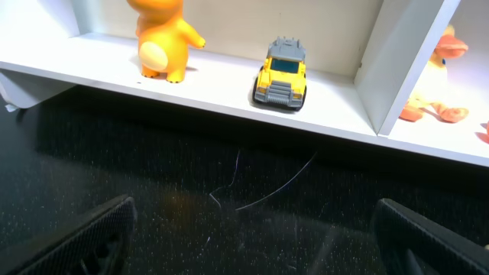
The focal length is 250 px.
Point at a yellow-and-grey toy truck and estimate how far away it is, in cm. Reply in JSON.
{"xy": [284, 72], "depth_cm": 28.8}
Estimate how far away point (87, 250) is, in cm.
7.2
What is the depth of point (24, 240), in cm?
23.5
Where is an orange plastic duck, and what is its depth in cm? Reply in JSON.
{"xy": [161, 38], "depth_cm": 30.5}
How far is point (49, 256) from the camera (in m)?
0.061
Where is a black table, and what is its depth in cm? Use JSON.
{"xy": [192, 176], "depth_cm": 33.1}
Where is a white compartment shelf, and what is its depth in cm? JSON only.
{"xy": [230, 85], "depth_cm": 35.3}
